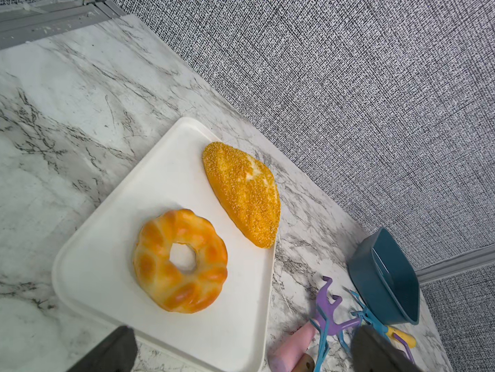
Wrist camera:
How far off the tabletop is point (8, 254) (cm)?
0.0

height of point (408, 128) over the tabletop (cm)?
22.3

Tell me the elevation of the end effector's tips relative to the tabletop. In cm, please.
14.2

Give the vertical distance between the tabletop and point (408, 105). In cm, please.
24.7

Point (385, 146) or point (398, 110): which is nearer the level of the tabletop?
point (385, 146)

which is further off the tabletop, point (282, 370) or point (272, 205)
point (272, 205)

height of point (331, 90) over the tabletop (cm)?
15.6

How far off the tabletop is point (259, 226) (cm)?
3.1

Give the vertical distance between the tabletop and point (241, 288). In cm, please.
0.0

